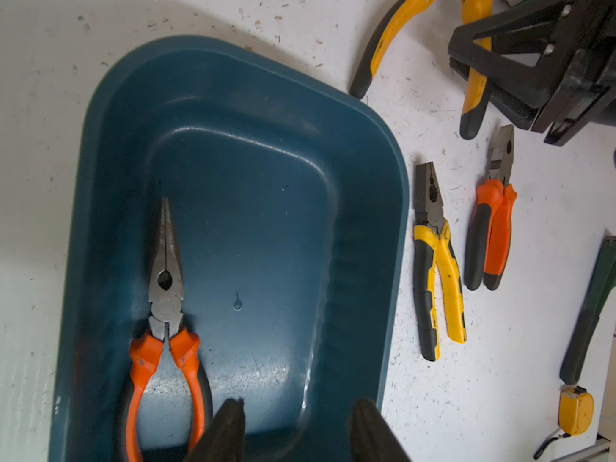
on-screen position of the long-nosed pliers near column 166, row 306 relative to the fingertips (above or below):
above
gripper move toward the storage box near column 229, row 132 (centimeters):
4.5 left, 7.0 up, 13.4 forward
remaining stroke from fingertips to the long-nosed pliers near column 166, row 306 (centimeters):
7.1
